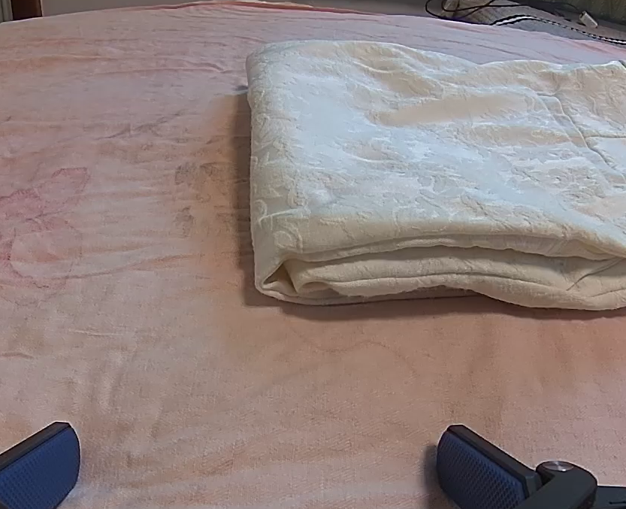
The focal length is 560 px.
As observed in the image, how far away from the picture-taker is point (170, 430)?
14.6 cm

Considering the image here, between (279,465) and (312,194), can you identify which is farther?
(312,194)

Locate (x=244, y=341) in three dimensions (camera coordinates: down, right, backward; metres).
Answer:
(0.027, -0.022, -0.176)

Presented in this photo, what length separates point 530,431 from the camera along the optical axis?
0.15 metres

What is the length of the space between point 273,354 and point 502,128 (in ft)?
0.58

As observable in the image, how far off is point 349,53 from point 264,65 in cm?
5.6

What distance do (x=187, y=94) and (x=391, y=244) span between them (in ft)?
0.79

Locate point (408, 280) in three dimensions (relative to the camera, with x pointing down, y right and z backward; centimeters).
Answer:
(0.8, 3.1, -18.5)

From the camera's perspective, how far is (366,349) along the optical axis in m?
0.18

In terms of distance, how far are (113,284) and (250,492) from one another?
98 mm

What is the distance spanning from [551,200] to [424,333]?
0.08 metres

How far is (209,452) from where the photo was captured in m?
0.14

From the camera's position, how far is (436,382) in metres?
0.17

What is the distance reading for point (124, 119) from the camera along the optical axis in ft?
1.06

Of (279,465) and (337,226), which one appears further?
(337,226)

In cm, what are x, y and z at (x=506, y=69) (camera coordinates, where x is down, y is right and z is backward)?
(-12.0, 12.5, -33.7)

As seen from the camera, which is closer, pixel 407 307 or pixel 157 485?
pixel 157 485

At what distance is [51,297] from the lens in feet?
0.62

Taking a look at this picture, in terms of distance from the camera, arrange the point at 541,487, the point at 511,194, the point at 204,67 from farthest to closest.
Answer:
the point at 204,67 → the point at 511,194 → the point at 541,487

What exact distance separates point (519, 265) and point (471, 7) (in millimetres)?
1301

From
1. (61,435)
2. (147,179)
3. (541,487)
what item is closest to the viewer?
(541,487)

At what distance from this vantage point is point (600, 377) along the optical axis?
6.74 inches

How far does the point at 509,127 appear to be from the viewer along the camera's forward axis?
27.7 cm
